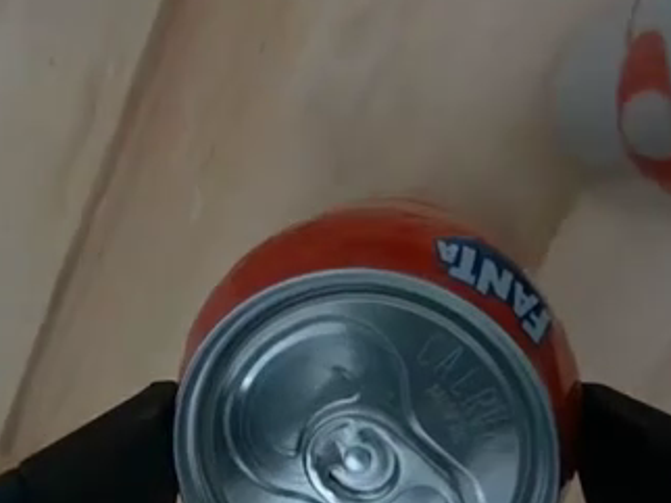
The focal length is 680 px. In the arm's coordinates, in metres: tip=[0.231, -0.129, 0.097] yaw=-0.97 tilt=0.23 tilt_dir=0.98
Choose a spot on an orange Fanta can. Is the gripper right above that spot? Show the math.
Orange Fanta can: pixel (367, 443)
Spot straight below the gripper: (381, 418)
Error right in the image: about -0.002 m
Error up in the image: about 0.001 m
Image right, in the arm's axes = (cos(yaw), sin(yaw)) = (cos(-0.97), sin(-0.97)) = (0.565, -0.825)
Image up, in the arm's axes = (-sin(yaw), cos(yaw)) = (0.825, 0.565)
Move = error right * image right + error up * image up = -0.002 * (0.565, -0.825) + 0.001 * (0.825, 0.565) = (0.000, 0.002) m
New position = tip + move = (0.231, -0.129) + (0.000, 0.002) = (0.231, -0.127) m
Length of the move = sqrt(0.000^2 + 0.002^2) = 0.002 m
Lined up (within 0.02 m)? 0.002 < 0.02, so yes
